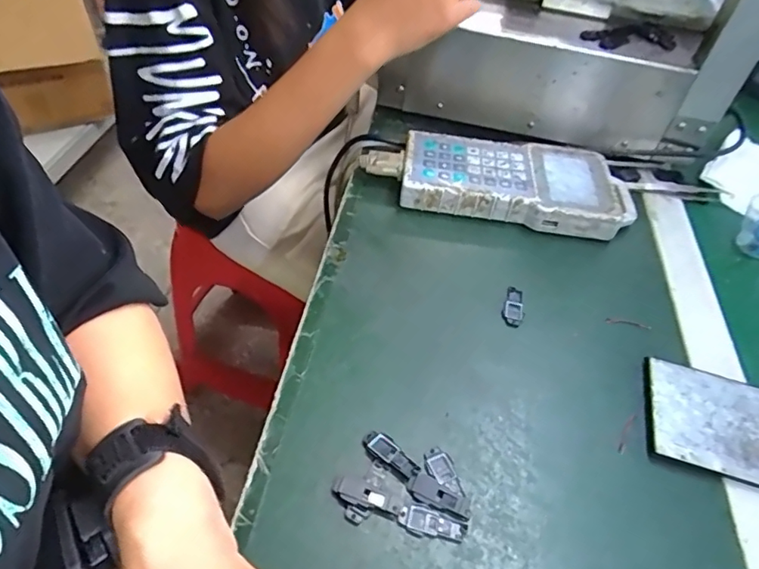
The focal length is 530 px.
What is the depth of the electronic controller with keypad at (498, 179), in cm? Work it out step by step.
Opposite edges: (358, 159), (633, 201)
Physical size ~ 27.3 cm
Size in the image = sqrt((633 - 358)**2 + (201 - 159)**2) = 278 px
Depth = focal length * physical size / size in the image = 530 * 27.3 / 278 = 52.0 cm
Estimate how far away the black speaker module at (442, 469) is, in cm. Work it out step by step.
Opposite edges: (436, 447), (460, 496)
Physical size ~ 3.4 cm
Size in the image = sqrt((460 - 436)**2 + (496 - 447)**2) = 55 px
Depth = focal length * physical size / size in the image = 530 * 3.4 / 55 = 32.8 cm
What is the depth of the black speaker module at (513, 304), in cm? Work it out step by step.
Opposite edges: (517, 289), (509, 326)
Physical size ~ 3.1 cm
Size in the image = sqrt((517 - 509)**2 + (326 - 289)**2) = 38 px
Depth = focal length * physical size / size in the image = 530 * 3.1 / 38 = 43.2 cm
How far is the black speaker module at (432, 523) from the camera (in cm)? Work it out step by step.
Opposite edges: (401, 513), (464, 537)
Physical size ~ 4.0 cm
Size in the image = sqrt((464 - 401)**2 + (537 - 513)**2) = 67 px
Depth = focal length * physical size / size in the image = 530 * 4.0 / 67 = 31.6 cm
